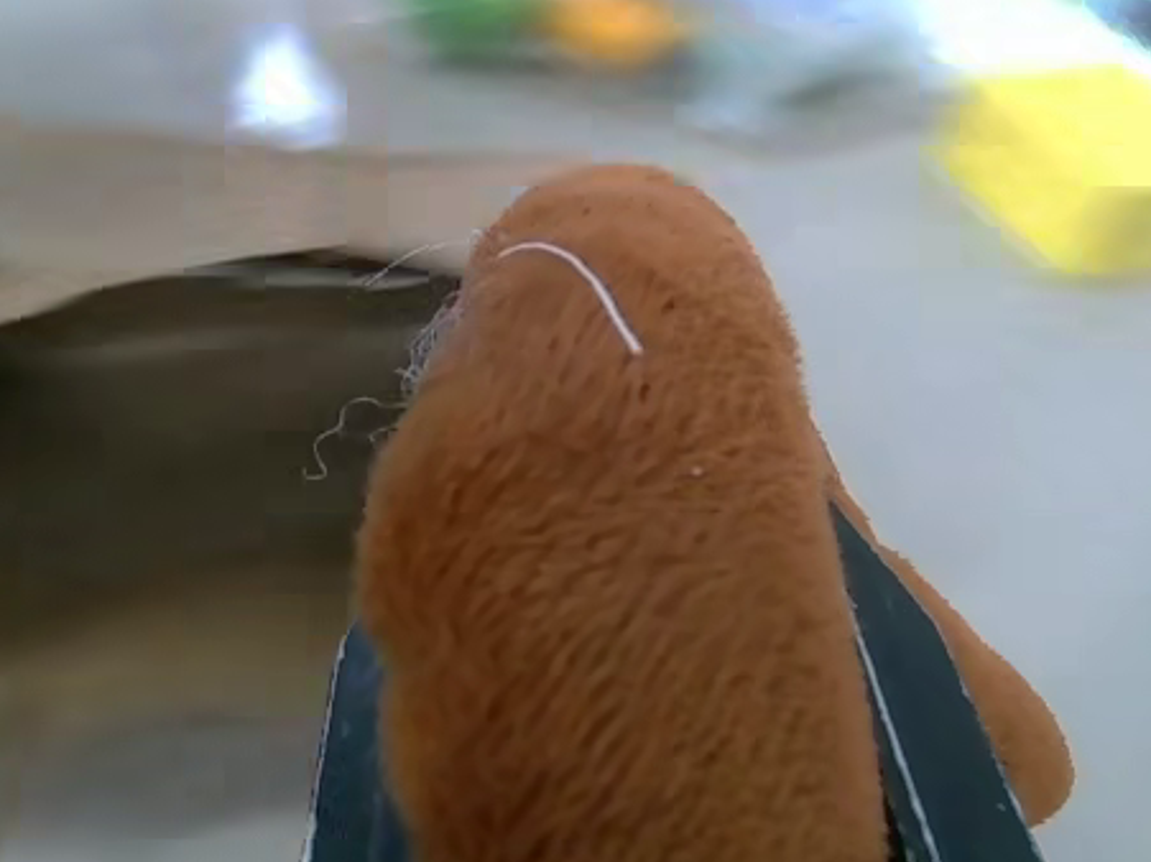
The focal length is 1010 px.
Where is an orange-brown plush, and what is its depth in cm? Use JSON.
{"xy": [626, 728], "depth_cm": 5.4}
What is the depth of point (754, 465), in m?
0.061
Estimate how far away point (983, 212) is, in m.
0.406
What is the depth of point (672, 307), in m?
0.067
